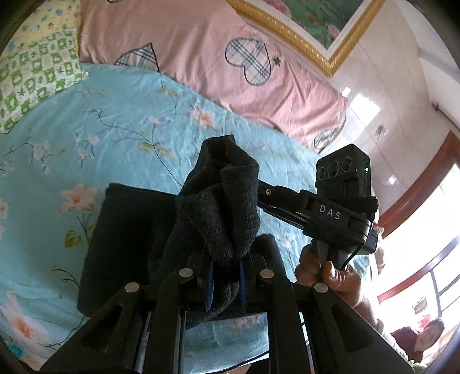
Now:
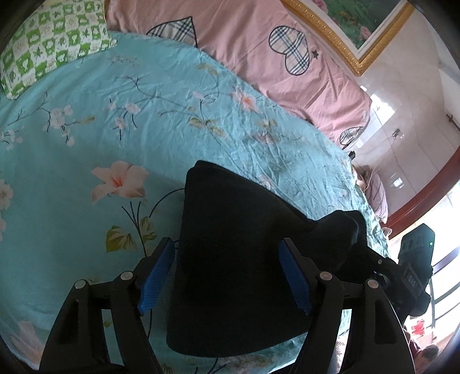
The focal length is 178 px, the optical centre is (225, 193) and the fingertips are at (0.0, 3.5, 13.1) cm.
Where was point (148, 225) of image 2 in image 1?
[93, 230]
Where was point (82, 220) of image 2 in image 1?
[52, 226]
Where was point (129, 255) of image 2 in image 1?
[78, 250]
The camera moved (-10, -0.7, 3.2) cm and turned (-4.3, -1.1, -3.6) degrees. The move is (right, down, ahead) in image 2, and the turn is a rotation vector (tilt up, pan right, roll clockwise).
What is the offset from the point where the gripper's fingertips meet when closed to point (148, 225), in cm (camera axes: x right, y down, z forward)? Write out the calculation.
In image 1: (93, 230)
Lens distortion: too large to triangulate
Depth by eye ≈ 16.1 cm
Right of the camera ≈ -7.6 cm
Down from the camera ≈ 3.1 cm
From the fingertips = (right, down, depth) - fingertips = (-7.6, 3.1, 16.1) - (0.0, 3.5, 13.1) = (-7.6, -0.4, 3.0) cm
Would the fingertips close on that exact spot? no
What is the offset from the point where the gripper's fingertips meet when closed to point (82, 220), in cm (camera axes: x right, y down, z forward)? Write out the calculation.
In image 1: (52, 226)
Lens distortion: too large to triangulate
Depth by eye ≈ 12.2 cm
Right of the camera ≈ -13.1 cm
Down from the camera ≈ 2.5 cm
From the fingertips = (right, down, depth) - fingertips = (-13.1, 2.5, 12.2) - (0.0, 3.5, 13.1) = (-13.1, -1.0, -0.9) cm
Would the fingertips close on that exact spot? no
